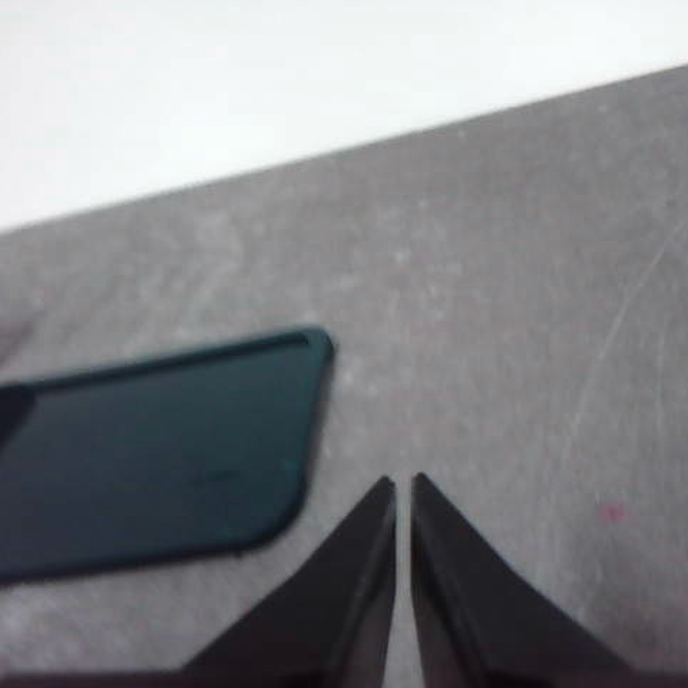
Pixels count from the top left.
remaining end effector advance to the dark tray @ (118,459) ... 20.3 centimetres
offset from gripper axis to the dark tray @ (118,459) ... 15.4 centimetres left, 11.6 centimetres down
